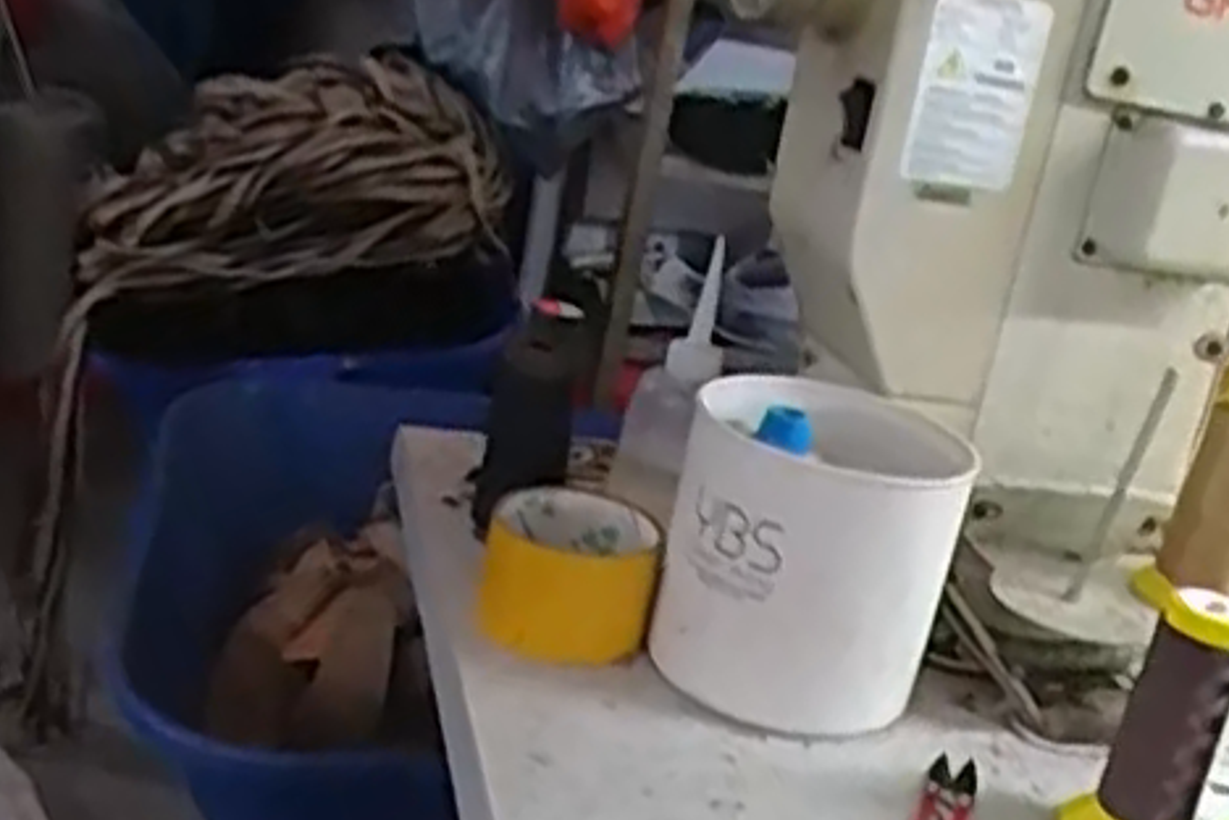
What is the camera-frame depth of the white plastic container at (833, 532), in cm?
71.9
